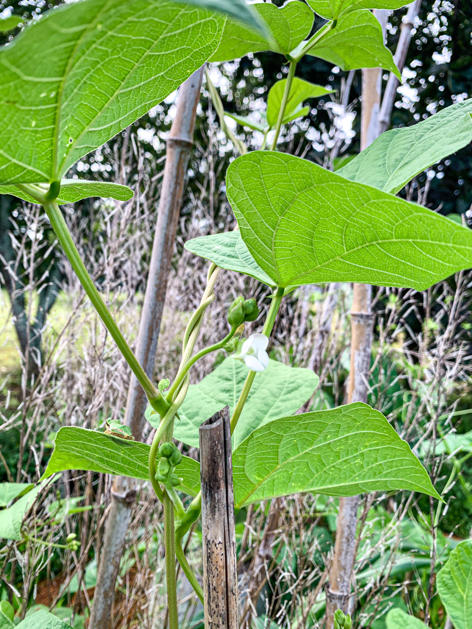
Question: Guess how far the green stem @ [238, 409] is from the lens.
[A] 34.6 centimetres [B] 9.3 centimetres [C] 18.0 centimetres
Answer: [A]

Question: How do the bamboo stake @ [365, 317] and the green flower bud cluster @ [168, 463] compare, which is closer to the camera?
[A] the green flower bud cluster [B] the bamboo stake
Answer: [A]

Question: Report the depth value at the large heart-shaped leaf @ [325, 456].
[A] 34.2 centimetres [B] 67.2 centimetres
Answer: [A]

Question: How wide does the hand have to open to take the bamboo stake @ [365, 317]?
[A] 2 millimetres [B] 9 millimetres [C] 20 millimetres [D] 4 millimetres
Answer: [C]

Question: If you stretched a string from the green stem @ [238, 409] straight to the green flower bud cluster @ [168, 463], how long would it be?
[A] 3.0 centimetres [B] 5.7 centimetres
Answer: [B]

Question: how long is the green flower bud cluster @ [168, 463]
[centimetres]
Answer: 2.1 centimetres

